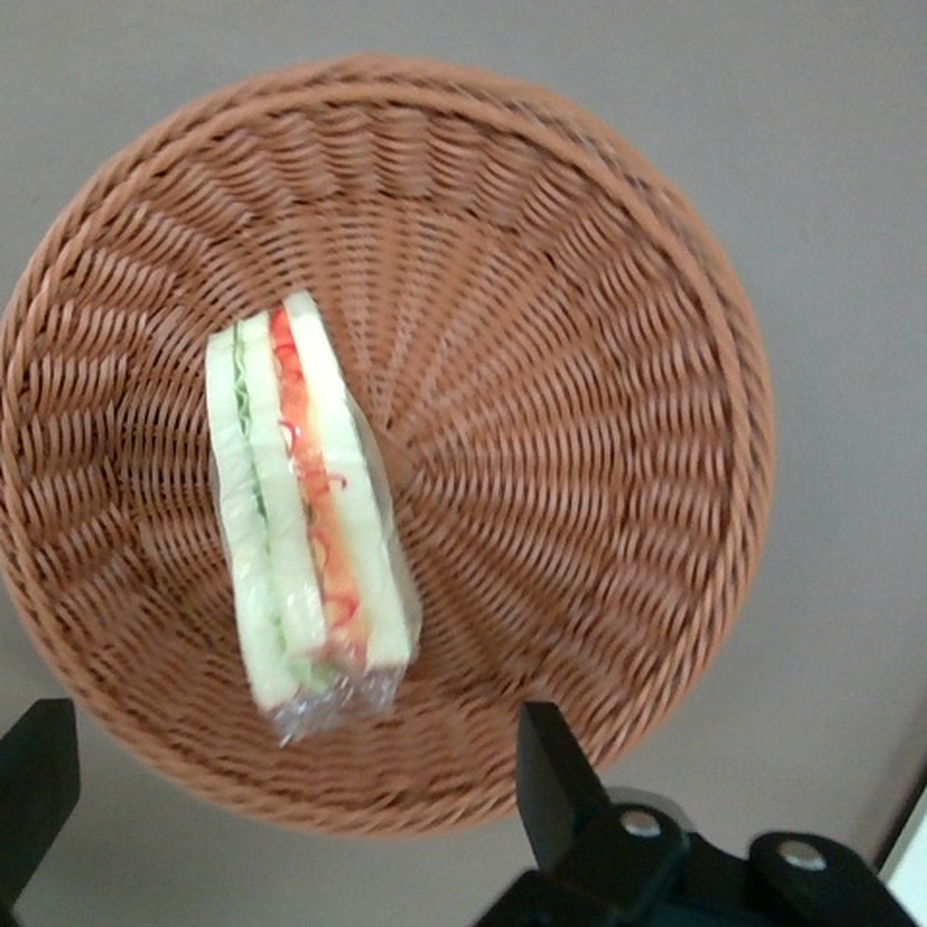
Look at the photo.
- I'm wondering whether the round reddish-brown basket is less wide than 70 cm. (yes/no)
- yes
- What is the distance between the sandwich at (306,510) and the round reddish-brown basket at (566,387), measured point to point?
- ~13.4 cm
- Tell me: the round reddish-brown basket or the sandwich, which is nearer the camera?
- The sandwich is closer to the camera.
